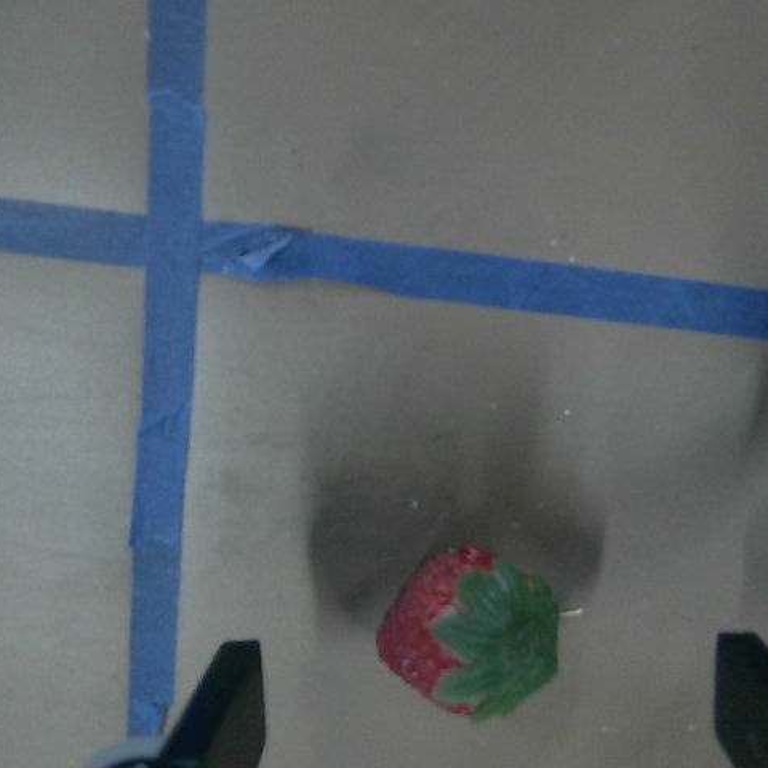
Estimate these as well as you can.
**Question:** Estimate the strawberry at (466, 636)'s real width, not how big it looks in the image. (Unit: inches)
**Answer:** 1.3 inches

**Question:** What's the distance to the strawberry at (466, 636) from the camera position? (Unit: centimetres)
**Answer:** 13.5 centimetres

